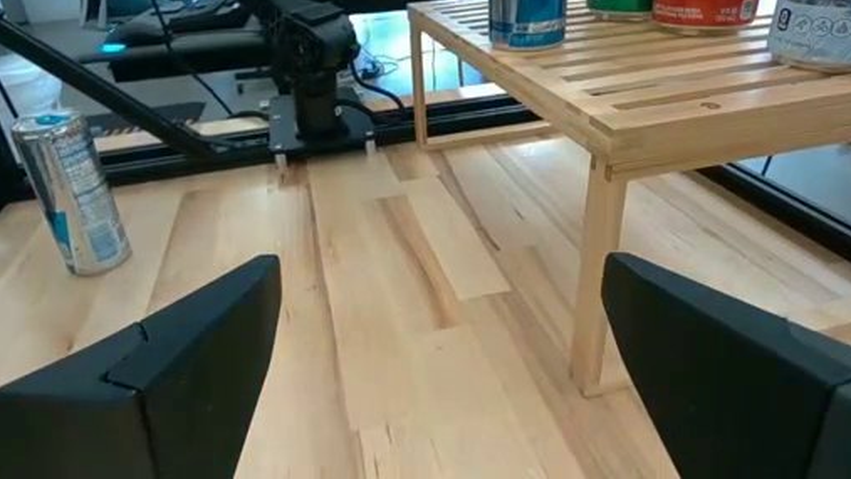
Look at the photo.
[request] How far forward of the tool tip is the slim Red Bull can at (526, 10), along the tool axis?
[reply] About 27.3 centimetres along the axis.
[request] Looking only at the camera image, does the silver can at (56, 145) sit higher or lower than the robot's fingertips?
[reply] In the camera image, the silver can at (56, 145) appears higher than the robot's fingertips.
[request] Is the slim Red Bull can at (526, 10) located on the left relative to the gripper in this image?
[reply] No
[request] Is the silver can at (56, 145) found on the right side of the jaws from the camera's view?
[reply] No
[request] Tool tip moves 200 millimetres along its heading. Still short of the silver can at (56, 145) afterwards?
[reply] Yes
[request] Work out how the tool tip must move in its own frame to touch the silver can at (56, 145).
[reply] Move the gripper 26.9 centimetres to the left, 6.4 centimetres down and 29.7 centimetres forward.
